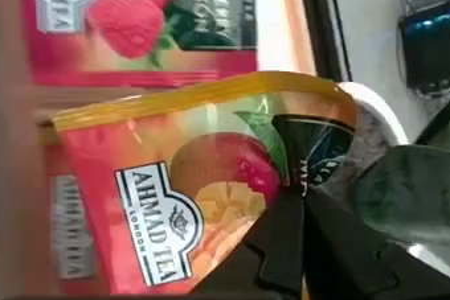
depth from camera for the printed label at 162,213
Depth: 106 mm.
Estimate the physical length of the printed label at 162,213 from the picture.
30 mm end to end.
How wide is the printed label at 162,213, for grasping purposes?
Close to 18 mm.
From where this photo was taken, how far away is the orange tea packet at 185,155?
Approximately 105 mm.
